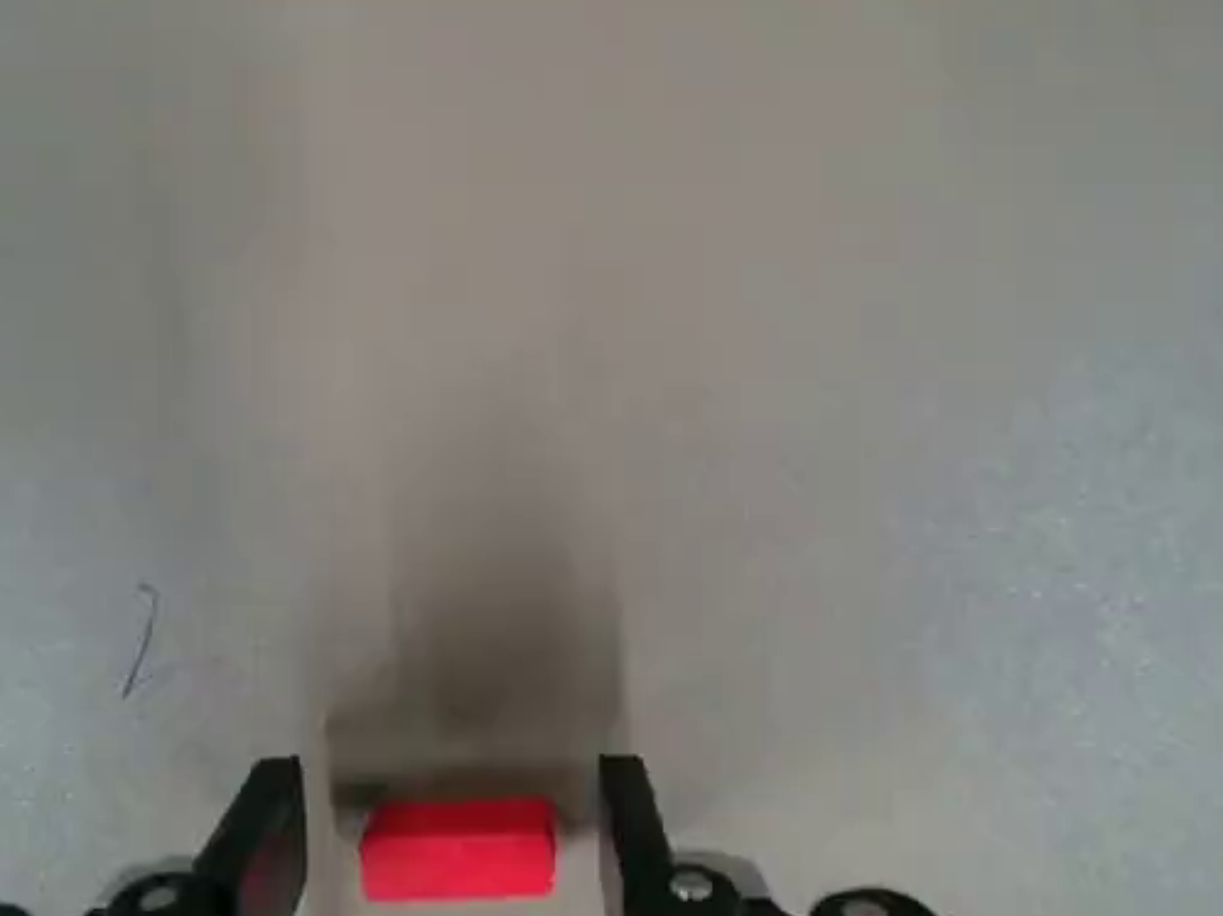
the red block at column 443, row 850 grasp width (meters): 0.015
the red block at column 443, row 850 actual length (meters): 0.031
